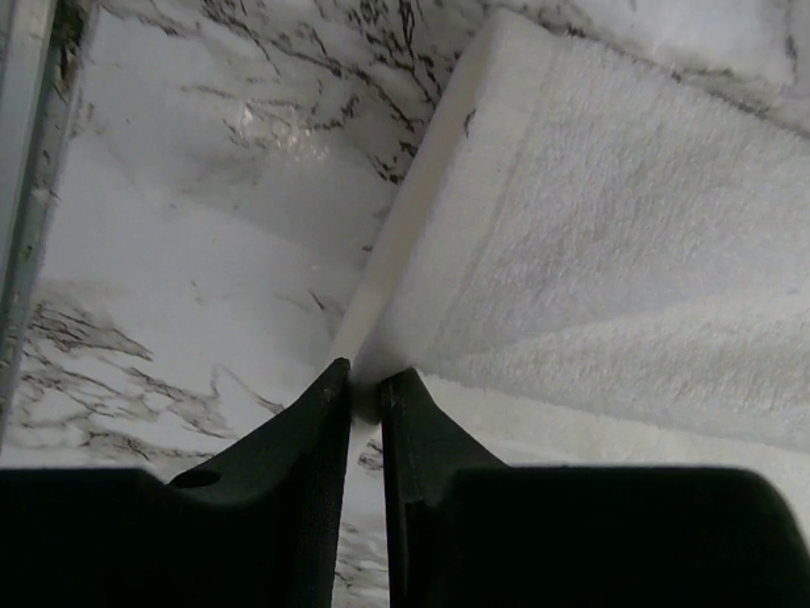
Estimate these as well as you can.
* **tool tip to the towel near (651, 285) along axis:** 3 cm
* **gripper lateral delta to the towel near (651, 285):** 9 cm right
